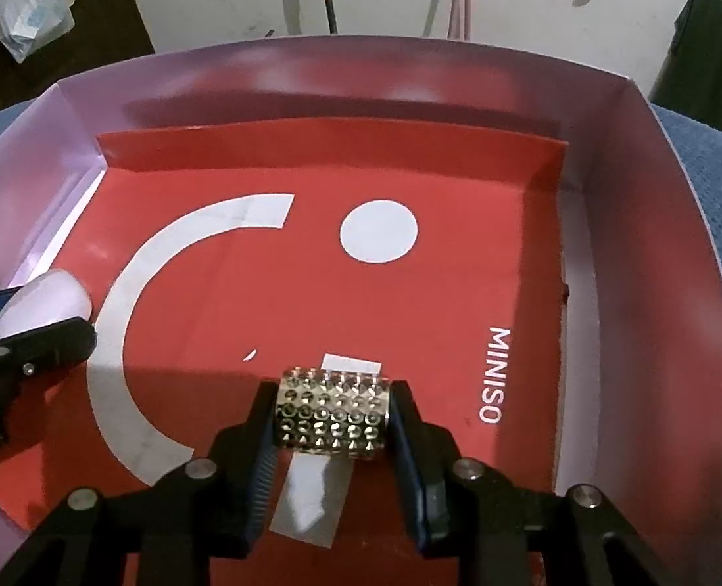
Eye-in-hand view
(1) Does the gap between the lens and the spot at <429, 175> exceed 10 cm? Return JSON.
Solution: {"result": true}
(2) What's the length of the vector from the spot at <575, 349> to the spot at <281, 226> (centimeters)? Return JSON.
Solution: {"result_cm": 13.1}
(3) How much distance separates the camera from the spot at <379, 441> (centimeters)? Return JSON.
Solution: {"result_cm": 10.6}
(4) Quick one: depth of the spot at <392, 518> (centimeters)? Return JSON.
Solution: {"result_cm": 10.9}
(5) Depth check: which is nearer the camera, the spot at <281, 226> or the spot at <484, 387>? Return JSON.
Solution: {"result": "spot at <484, 387>"}
(6) I'd like to know which is nearer the camera: the spot at <575, 349> or the spot at <240, 201>. Return JSON.
Solution: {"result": "spot at <575, 349>"}
(7) What's the distance between the spot at <429, 175> and the spot at <379, 441> (centimeters)? Return JSON.
Solution: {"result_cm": 12.1}
(8) What is the true 3D distance from the spot at <484, 387> to the spot at <240, 201> (centimeters)? Return JSON.
Solution: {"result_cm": 13.7}
